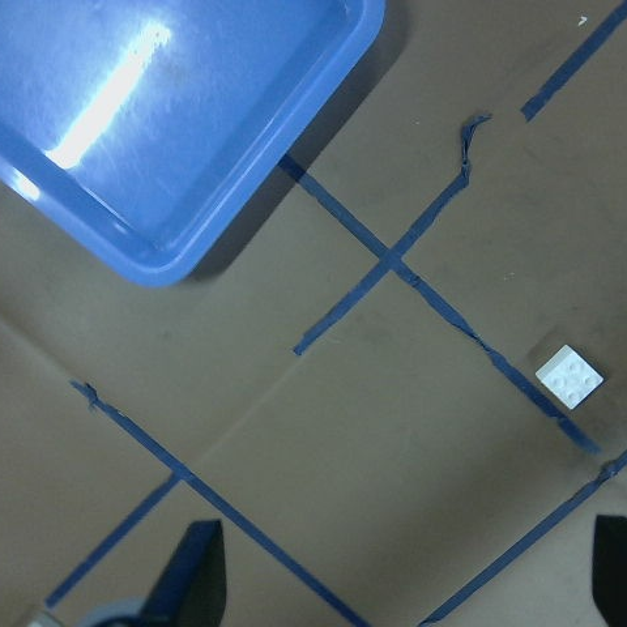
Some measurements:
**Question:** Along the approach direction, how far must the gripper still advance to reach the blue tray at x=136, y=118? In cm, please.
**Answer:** about 28.7 centimeters

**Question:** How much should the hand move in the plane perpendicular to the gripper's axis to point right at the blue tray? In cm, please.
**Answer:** 17.2 centimeters to the left / 17.2 centimeters up

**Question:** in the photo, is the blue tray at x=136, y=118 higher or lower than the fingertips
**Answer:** higher

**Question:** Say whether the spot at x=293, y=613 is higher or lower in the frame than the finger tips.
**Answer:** lower

